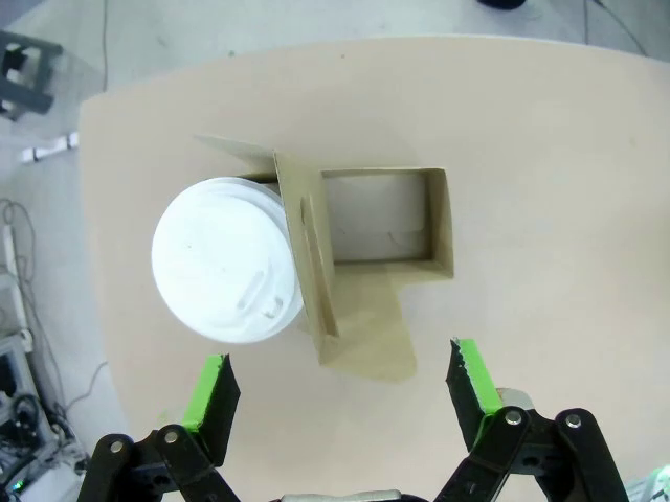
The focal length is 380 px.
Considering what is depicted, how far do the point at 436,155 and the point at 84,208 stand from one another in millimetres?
387

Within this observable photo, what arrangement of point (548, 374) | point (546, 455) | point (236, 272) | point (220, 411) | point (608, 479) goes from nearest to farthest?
point (608, 479) < point (546, 455) < point (220, 411) < point (236, 272) < point (548, 374)

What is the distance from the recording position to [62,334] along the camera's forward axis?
4.441ft

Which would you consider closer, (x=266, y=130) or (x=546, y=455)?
(x=546, y=455)

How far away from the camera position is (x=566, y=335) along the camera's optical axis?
35.8 centimetres

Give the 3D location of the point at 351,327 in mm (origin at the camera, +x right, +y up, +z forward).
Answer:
(16, -70, 369)

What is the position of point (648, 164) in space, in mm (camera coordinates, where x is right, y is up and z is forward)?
(369, 108, 327)

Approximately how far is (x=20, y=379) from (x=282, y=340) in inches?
69.48

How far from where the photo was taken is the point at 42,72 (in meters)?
1.168

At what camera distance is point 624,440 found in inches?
14.70

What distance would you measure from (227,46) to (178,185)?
1044 mm

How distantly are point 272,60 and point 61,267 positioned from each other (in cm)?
148.2

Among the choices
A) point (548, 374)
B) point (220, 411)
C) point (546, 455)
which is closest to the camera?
point (546, 455)

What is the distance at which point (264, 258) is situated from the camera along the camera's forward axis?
7.69 inches

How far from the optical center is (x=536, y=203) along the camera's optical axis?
1.126 ft

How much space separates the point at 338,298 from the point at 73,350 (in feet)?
5.154

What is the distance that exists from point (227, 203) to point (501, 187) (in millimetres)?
269

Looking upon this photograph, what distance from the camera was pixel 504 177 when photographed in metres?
0.342

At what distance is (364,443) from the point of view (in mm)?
386

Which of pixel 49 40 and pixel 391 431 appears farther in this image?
pixel 49 40

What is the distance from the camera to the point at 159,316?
0.379 meters

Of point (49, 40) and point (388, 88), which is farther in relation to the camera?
point (49, 40)

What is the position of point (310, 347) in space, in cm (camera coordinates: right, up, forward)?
(-2.5, -9.2, 37.5)
